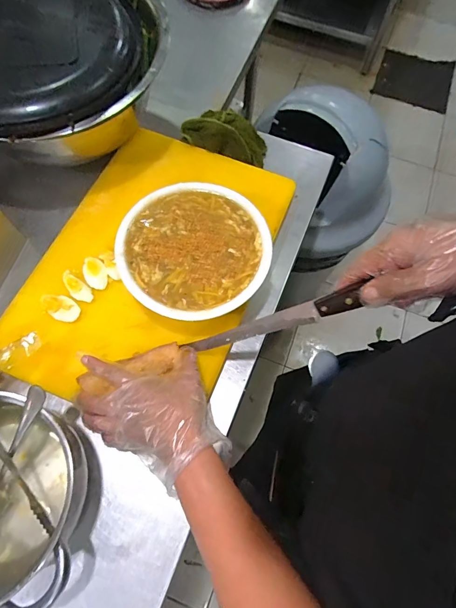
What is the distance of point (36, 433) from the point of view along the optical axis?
1.478ft

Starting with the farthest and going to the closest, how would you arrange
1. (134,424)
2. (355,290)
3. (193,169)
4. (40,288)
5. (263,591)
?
(193,169), (40,288), (134,424), (355,290), (263,591)

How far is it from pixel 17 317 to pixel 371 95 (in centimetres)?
226.1

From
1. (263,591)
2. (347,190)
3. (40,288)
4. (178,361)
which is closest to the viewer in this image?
(263,591)

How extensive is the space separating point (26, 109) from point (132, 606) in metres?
0.596

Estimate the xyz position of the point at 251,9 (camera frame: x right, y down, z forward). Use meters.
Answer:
(0.058, -0.725, 0.895)

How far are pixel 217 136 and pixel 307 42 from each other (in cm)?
190.2

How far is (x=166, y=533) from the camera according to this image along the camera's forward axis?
428 millimetres

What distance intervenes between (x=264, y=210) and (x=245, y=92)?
2.697ft

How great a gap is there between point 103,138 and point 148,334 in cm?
31.8

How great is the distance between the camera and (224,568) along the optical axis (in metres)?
0.299

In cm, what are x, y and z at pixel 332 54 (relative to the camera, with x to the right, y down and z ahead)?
(60.4, -143.7, 209.7)

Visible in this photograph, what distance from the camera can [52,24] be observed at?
1.618 feet

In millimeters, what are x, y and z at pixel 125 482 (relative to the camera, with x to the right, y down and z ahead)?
(-127, 221, 449)

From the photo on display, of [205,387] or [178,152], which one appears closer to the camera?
[205,387]

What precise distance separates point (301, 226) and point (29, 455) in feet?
1.682

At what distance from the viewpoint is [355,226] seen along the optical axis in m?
0.895

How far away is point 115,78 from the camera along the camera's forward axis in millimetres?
495

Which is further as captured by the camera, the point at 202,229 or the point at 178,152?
the point at 178,152

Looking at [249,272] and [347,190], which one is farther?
[347,190]

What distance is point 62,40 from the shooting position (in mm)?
485

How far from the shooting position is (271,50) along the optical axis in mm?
2048

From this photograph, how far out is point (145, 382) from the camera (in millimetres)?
421
